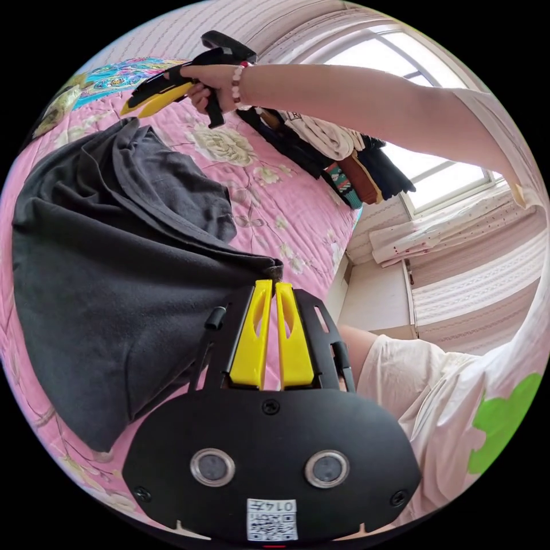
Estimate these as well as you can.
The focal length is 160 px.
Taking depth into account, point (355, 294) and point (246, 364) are 1.641 m apart.
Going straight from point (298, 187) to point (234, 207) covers 0.254 m.
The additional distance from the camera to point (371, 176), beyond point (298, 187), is 0.139 m.
